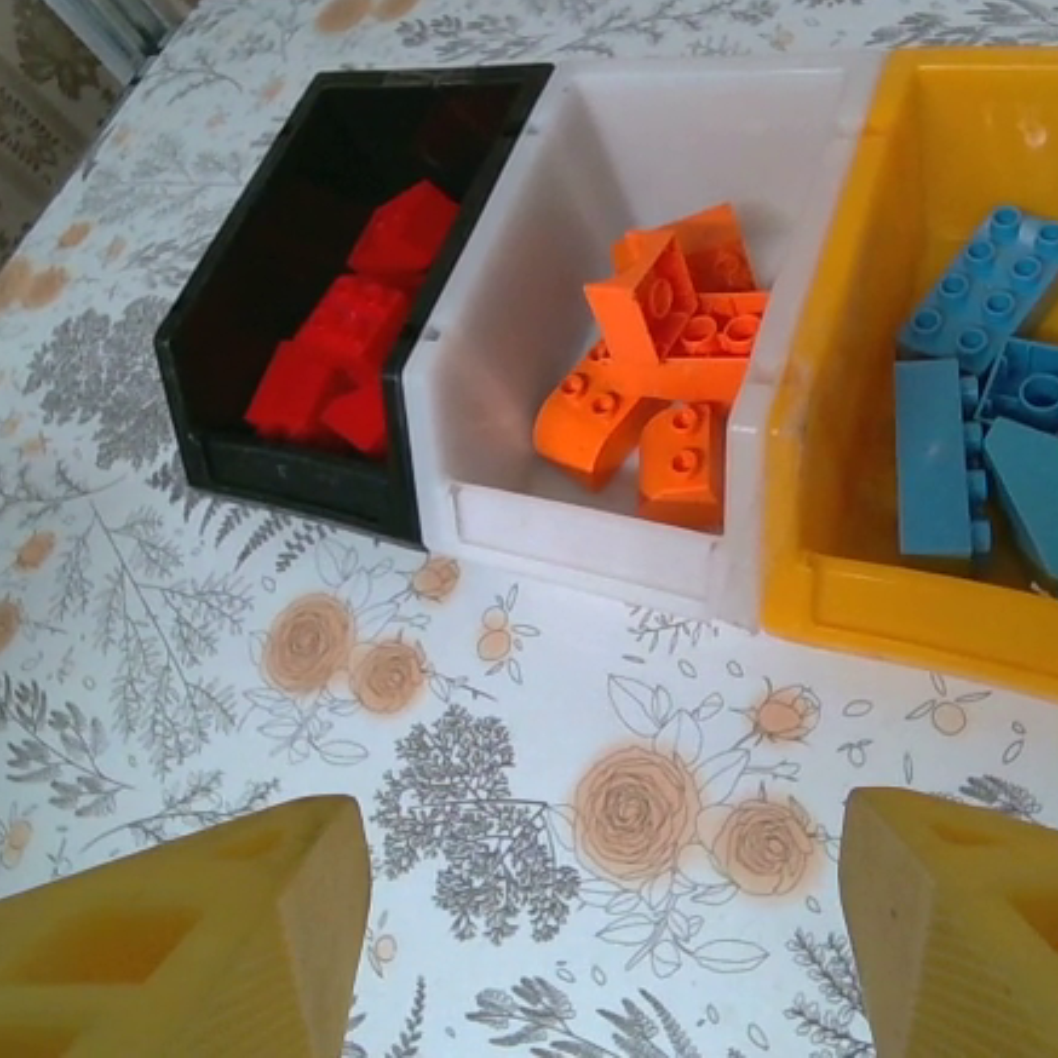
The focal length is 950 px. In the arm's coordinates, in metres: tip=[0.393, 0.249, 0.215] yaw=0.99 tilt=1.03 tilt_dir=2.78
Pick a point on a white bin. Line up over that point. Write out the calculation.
White bin: at (630, 144)
Going straight down, the gripper lands at: (855, 973)
Error right in the picture ≈ -0.031 m
Error up in the picture ≈ 0.271 m
Picture right, in the arm's axes = (cos(yaw), sin(yaw)) = (cos(0.99), sin(0.99)) = (0.549, 0.836)
Picture up, in the arm's axes = (-sin(yaw), cos(yaw)) = (-0.836, 0.549)
Move = error right · picture right + error up · picture up = -0.031 · (0.549, 0.836) + 0.271 · (-0.836, 0.549) = (-0.244, 0.123) m
Target = tip + move = (0.393, 0.249) + (-0.244, 0.123) = (0.149, 0.372) m
Distance to move = √((-0.244)² + 0.123²) = 0.273 m
Lined up before the move (within 0.02 m)? 0.273 ≥ 0.02, so no
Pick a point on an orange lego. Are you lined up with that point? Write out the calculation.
Orange lego: at (679, 441)
Going straight down, the gripper lands at: (855, 973)
Error right in the picture ≈ -0.029 m
Error up in the picture ≈ 0.155 m
Picture right, in the arm's axes = (cos(yaw), sin(yaw)) = (cos(0.99), sin(0.99)) = (0.549, 0.836)
Picture up, in the arm's axes = (-sin(yaw), cos(yaw)) = (-0.836, 0.549)
Move = error right · picture right + error up · picture up = -0.029 · (0.549, 0.836) + 0.155 · (-0.836, 0.549) = (-0.146, 0.061) m
Target = tip + move = (0.393, 0.249) + (-0.146, 0.061) = (0.247, 0.310) m
Distance to move = √((-0.146)² + 0.061²) = 0.158 m
Lined up (within 0.02 m)? 0.158 ≥ 0.02, so no
